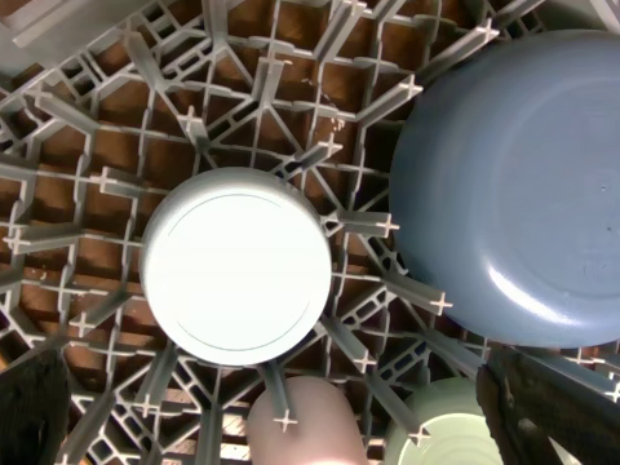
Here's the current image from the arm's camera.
**Is pixel (434, 283) more distant from the camera than 20 centimetres? Format: JSON**
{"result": true}

**Give me the depth of pixel (534, 269). Answer in cm. Round it. Format: JSON**
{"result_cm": 24}

**Please determine how far apart pixel (351, 437) and pixel (350, 216) are. Answer in cm. Round it. Format: JSON**
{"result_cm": 14}

**Please determine how far apart pixel (434, 283) and pixel (537, 109) are. Answer in cm. Round it. Format: JSON**
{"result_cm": 11}

